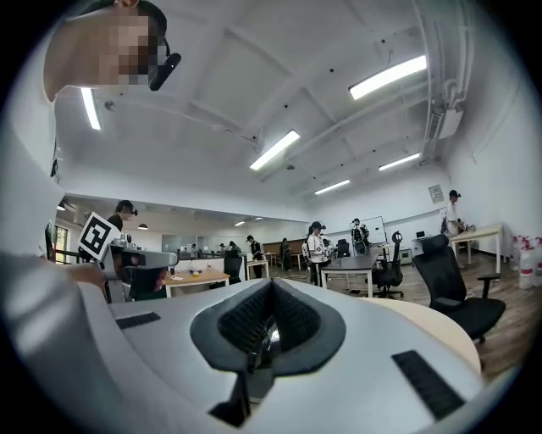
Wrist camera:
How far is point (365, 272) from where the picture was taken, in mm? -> 1422 millimetres
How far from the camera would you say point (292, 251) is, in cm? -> 686.8 centimetres
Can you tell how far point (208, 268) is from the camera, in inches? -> 105.3 inches
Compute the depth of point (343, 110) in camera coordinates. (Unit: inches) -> 81.2 inches
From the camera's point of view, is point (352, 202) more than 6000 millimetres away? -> no
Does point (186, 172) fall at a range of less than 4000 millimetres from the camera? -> yes
